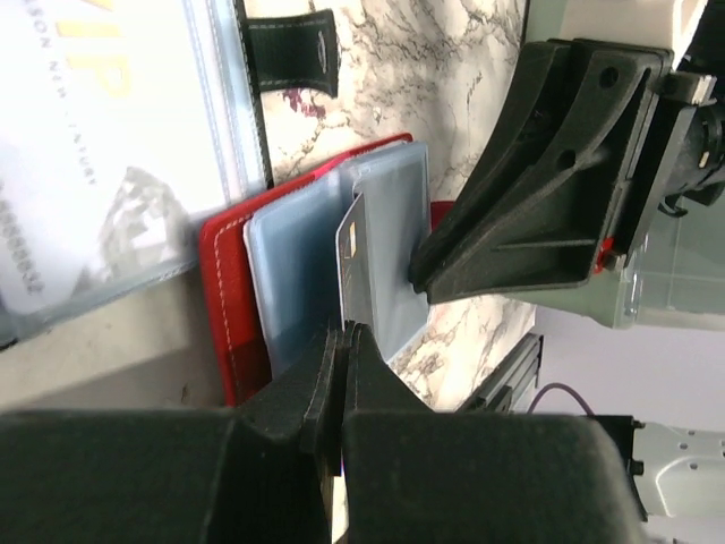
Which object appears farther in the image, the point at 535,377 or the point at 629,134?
the point at 535,377

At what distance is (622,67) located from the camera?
162 millimetres

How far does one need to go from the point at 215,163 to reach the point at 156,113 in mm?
19

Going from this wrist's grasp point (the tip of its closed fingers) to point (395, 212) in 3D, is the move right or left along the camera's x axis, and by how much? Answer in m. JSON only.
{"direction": "right", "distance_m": 0.020}

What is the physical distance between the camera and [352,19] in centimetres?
18.4

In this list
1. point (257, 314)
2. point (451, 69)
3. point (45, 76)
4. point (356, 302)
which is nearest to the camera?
point (45, 76)

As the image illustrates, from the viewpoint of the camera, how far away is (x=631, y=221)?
201 mm

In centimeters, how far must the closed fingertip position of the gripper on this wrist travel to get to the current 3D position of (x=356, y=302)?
1.8

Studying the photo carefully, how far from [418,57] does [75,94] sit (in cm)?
19.6

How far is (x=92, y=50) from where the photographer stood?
0.086 metres

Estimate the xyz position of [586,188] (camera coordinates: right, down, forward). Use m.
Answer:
(0.097, -0.039, 0.195)

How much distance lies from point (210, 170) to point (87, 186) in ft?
0.101

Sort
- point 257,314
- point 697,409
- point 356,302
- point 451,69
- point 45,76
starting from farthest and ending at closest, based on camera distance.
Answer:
point 697,409 → point 451,69 → point 356,302 → point 257,314 → point 45,76

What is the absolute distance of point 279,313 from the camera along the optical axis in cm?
13.3

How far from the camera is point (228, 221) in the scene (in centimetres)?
11.3

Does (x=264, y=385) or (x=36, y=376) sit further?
(x=264, y=385)

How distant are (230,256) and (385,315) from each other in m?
0.096

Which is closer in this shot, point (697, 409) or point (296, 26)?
point (296, 26)

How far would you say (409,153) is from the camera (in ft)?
0.660

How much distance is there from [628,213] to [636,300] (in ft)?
0.632

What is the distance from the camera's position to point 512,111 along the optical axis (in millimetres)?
200

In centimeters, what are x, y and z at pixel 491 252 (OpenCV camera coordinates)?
(5.6, -1.1, 20.0)

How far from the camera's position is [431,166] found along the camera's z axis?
0.891ft

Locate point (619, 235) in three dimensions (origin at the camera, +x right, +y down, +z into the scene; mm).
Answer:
(118, -20, 206)

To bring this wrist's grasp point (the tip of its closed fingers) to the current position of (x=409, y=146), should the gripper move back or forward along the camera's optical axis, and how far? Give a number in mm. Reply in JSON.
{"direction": "forward", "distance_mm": 55}

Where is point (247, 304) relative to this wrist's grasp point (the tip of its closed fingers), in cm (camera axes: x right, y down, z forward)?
(-2.7, -1.1, -2.4)

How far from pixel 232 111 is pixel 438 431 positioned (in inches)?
4.47
